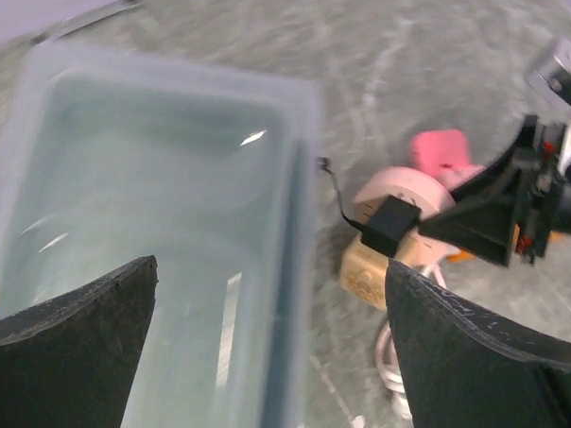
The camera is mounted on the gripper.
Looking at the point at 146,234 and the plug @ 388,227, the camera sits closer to the point at 146,234.
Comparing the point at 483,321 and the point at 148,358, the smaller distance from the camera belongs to the point at 483,321.
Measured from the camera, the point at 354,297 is 0.444 metres away.
